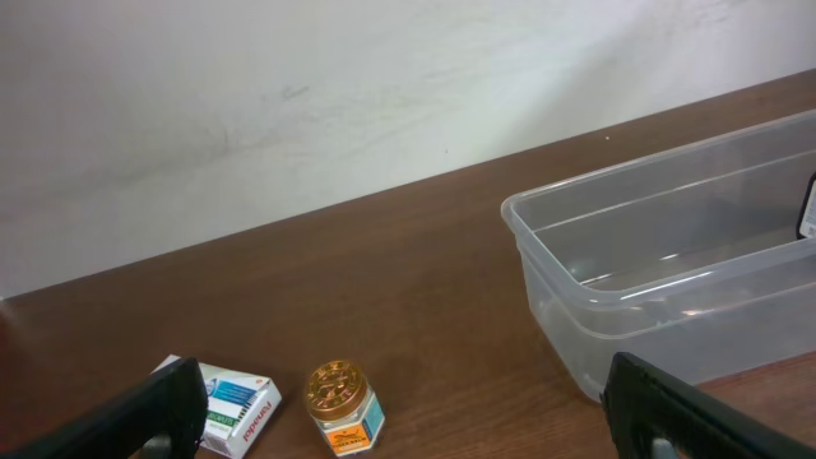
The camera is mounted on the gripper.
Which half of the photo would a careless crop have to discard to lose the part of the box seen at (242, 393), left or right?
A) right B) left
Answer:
B)
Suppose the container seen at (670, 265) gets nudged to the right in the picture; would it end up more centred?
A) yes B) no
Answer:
B)
